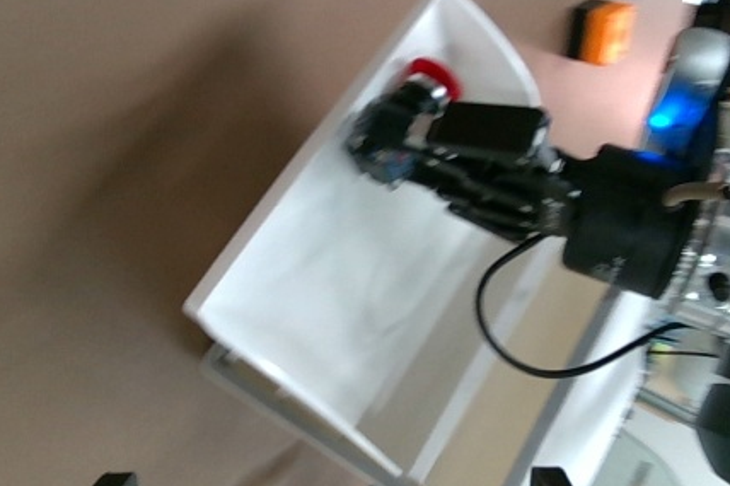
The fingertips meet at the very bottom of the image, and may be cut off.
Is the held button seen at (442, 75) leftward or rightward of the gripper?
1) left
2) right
2) right
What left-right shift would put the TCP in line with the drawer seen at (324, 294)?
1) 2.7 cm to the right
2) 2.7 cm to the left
2) 2.7 cm to the left
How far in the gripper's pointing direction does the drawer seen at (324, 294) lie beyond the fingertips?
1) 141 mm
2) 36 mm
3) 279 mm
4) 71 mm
3) 279 mm
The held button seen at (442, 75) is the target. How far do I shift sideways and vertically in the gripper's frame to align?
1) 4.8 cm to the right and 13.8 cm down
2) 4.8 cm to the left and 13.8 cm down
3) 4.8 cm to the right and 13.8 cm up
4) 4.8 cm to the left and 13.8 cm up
3) 4.8 cm to the right and 13.8 cm up
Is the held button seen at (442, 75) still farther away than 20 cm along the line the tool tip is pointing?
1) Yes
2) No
1) Yes
